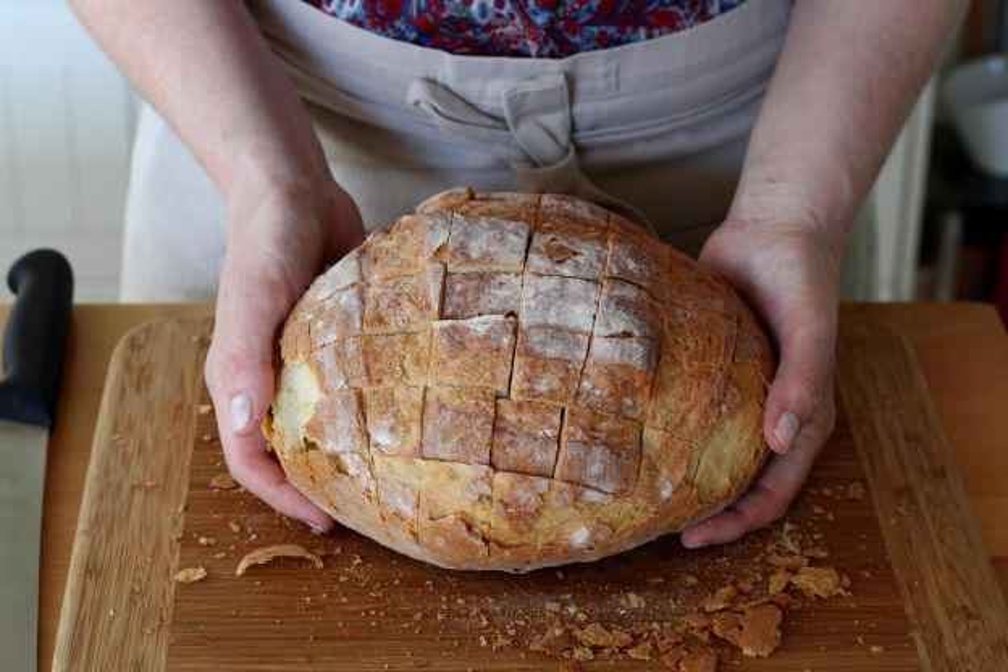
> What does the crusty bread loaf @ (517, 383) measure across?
Just about 24.6 cm.
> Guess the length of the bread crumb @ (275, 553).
Looks like 4.3 cm.
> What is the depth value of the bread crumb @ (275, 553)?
It's 108.3 cm away.
